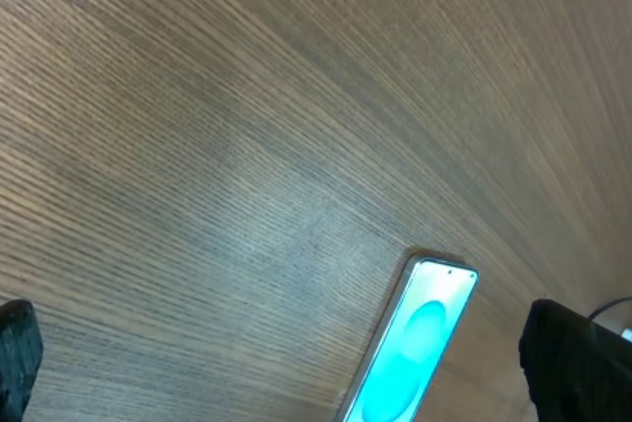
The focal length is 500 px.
The gap from the gripper tips to the phone is around 9.4 inches.
